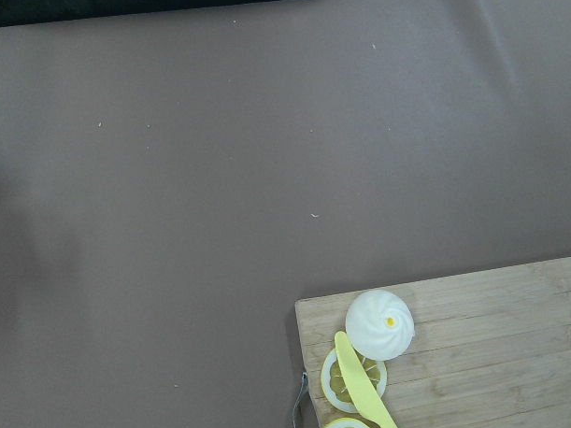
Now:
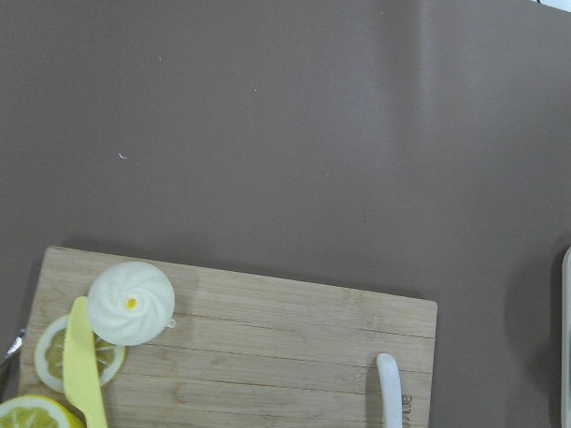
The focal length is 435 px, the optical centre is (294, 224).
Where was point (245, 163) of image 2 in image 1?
[405, 189]
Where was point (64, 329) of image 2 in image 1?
[336, 361]
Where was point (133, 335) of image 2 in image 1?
[397, 348]
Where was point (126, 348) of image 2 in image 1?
[385, 363]
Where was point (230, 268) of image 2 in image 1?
[428, 277]
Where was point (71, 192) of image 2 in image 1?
[291, 255]
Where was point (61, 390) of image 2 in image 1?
[353, 410]
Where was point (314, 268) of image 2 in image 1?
[493, 256]
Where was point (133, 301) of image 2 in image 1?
[390, 319]
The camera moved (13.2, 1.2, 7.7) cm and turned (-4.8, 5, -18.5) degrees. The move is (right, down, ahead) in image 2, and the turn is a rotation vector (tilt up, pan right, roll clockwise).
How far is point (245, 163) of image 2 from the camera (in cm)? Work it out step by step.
In image 1: (405, 189)
Lens distortion: small
With the camera's turn undone = (405, 189) rotated by (4.8, -5, 18.5) degrees = (378, 184)
Disparity in x = 378 - 245 = 133 px
Pixels from centre = 378 - 294 = 84 px
Depth = (focal length * move right - pixels from centre * move ahead) / disparity = (435 * 13.2 - 84 * 7.7) / 133 = (5742 - 646.8) / 133 = 5095.2 / 133 = 38.3 cm
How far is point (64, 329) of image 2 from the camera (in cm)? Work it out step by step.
In image 1: (336, 361)
Lens distortion: small
With the camera's turn undone = (336, 361) rotated by (4.8, -5, 18.5) degrees = (259, 322)
Disparity in x = 259 - 64 = 195 px
Pixels from centre = 259 - 294 = -35 px
Depth = (focal length * move right - pixels from centre * move ahead) / disparity = (435 * 13.2 - (-35) * 7.7) / 195 = (5742 - (-269.5)) / 195 = 6011.5 / 195 = 30.8 cm
